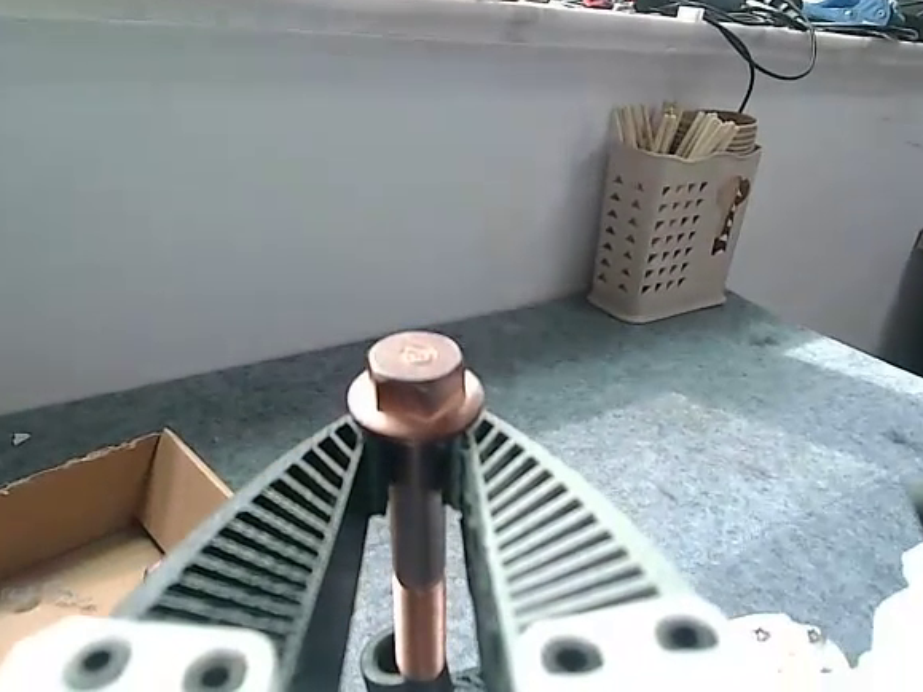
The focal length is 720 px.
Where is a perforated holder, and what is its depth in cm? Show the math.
Location: (671, 217)
Edges: (661, 317), (683, 159)
Size in the image = √((683 − 661)² + (317 − 159)²) = 160 px
Physical size ≈ 15.3 cm
Depth = focal length × physical size / size in the image = 720 × 15.3 / 160 = 68.8 cm
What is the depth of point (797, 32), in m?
0.703
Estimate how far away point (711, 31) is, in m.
0.656
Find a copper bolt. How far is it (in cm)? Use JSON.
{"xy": [416, 397], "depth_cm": 11.6}
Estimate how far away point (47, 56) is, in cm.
40.0
